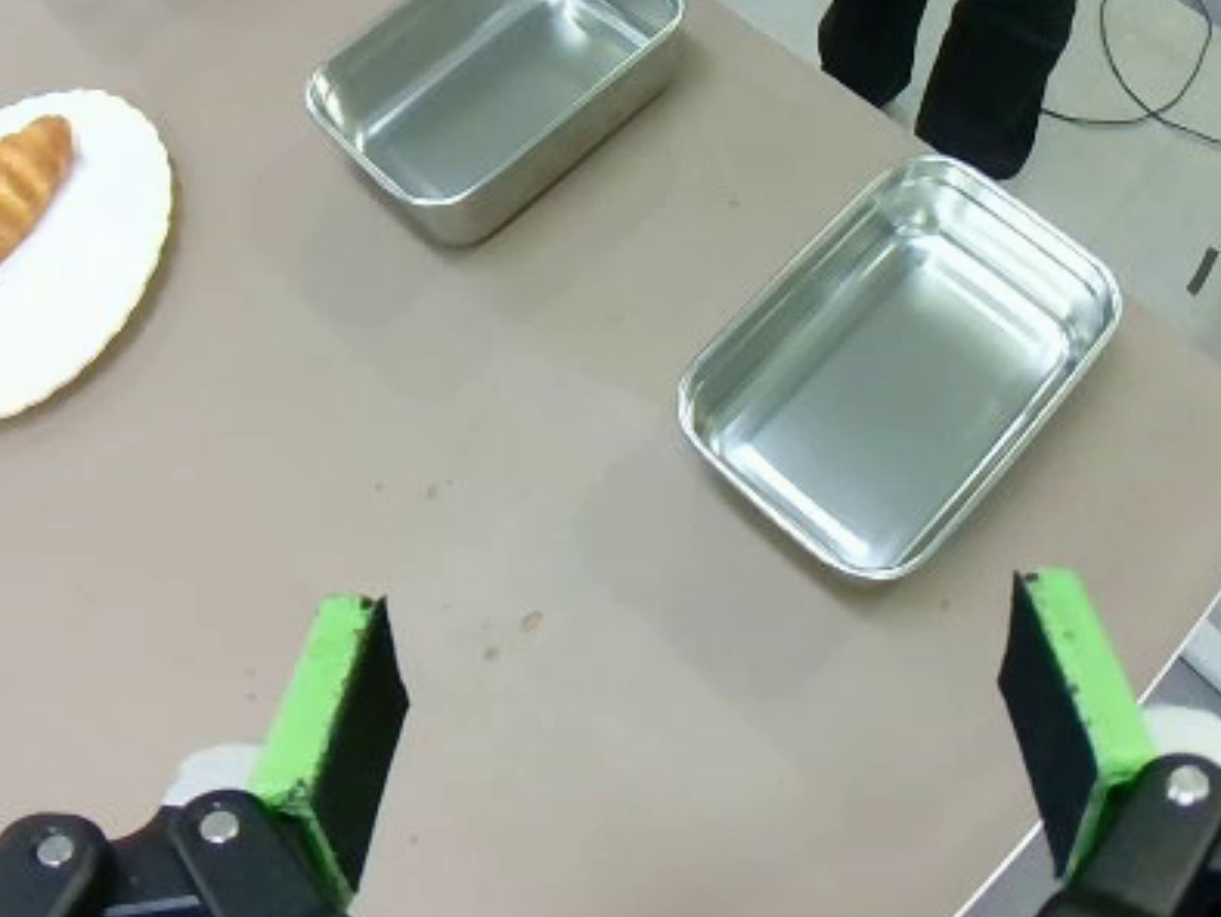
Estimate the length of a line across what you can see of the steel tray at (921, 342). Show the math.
Real size ≈ 18.3 cm
Edge pixels: (769, 518), (1018, 206)
Size in pixels = √((1018 − 769)² + (518 − 206)²) = 399 px
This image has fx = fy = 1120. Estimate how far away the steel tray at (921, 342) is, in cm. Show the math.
Depth = focal length × real size / size in pixels = 1120 × 18.3 / 399 = 51.4 cm
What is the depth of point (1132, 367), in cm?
51.7
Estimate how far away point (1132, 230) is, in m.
1.557
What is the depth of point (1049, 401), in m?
0.460
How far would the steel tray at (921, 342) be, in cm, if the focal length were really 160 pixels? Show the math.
Depth = focal length × real size / size in pixels = 160 × 18.3 / 399 = 7.3 cm
